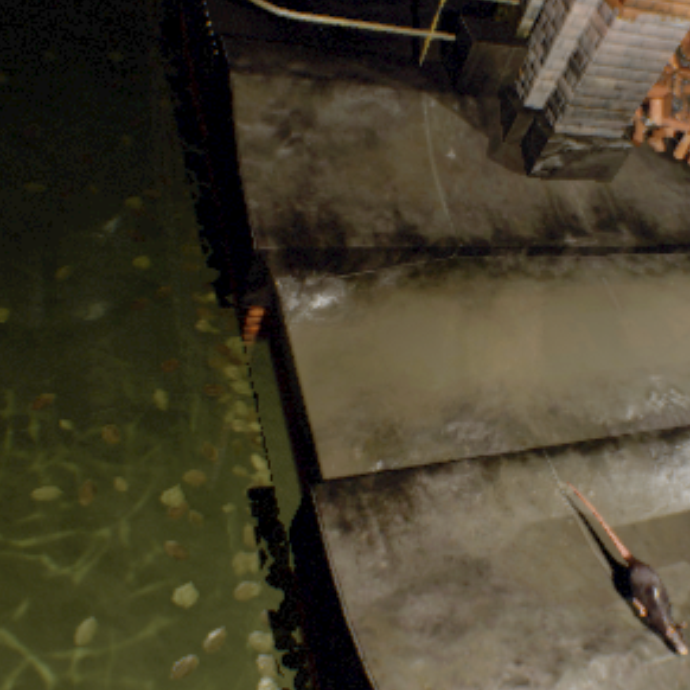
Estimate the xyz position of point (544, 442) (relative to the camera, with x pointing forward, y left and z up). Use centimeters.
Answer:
(471, -129, -62)

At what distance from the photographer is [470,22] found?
572 cm

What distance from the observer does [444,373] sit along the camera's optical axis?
4967 mm

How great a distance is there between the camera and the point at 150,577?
8.19 m

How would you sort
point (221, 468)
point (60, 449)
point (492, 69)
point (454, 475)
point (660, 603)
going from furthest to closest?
point (60, 449), point (221, 468), point (492, 69), point (454, 475), point (660, 603)

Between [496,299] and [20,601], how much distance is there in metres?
5.84

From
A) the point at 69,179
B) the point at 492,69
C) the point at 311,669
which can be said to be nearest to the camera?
the point at 311,669

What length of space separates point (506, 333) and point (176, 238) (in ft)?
16.7

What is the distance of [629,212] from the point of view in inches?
241

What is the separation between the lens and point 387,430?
475 cm

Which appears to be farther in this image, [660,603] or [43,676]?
[43,676]

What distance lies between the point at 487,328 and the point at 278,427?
5.85ft

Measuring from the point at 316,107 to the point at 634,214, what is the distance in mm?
2778

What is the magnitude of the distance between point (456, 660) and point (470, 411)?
1.72 m

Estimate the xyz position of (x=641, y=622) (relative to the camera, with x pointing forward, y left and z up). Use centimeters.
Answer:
(368, -151, -140)

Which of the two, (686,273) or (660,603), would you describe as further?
(686,273)

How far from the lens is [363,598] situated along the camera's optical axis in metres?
3.71

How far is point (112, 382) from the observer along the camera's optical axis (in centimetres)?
947

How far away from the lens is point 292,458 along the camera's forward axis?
554cm

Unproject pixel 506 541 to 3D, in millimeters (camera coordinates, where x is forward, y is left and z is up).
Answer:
(4059, -895, -1066)

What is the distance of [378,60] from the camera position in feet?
19.3

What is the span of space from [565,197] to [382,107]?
1.64 m
